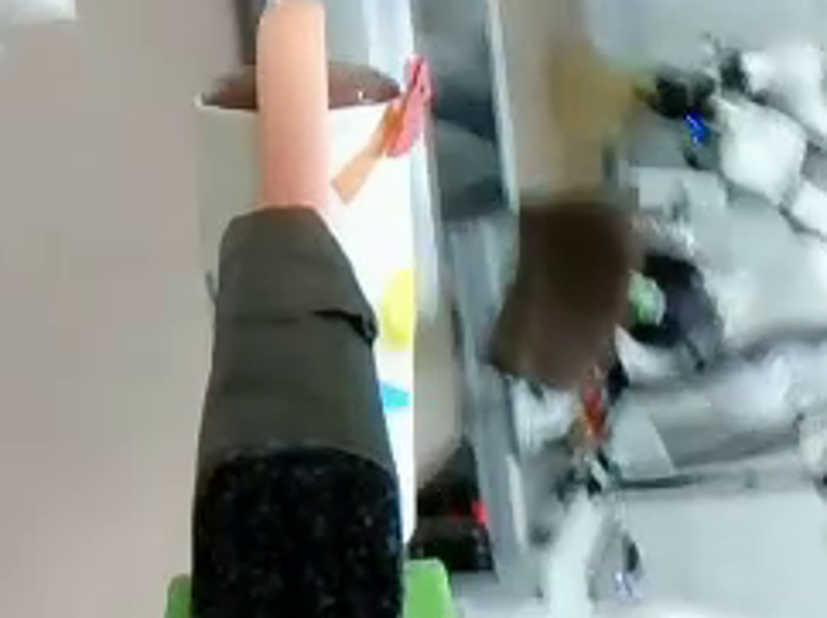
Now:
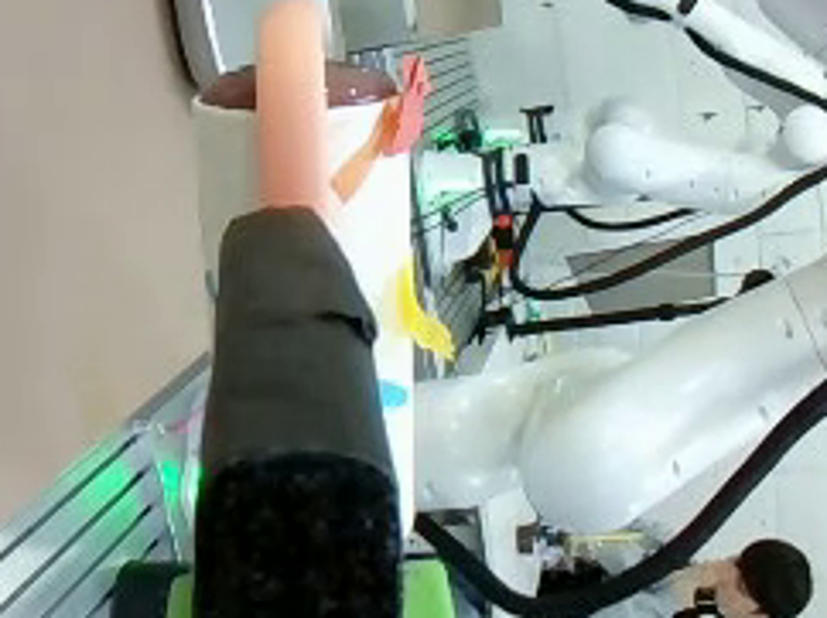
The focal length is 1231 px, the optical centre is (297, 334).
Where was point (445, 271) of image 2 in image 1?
[533, 443]
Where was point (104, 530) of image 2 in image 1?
out of view
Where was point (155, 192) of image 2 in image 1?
hidden
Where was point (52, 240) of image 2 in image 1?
[155, 542]
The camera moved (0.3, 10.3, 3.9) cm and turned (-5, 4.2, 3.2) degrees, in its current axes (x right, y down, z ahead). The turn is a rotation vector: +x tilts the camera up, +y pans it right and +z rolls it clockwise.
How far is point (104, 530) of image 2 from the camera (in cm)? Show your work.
Same point in image 1: out of view, so can't triangulate
Depth by eye ≈ 91.1 cm
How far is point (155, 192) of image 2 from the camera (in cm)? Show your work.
Same point in image 1: hidden, so can't triangulate
Depth by eye ≈ 70.5 cm
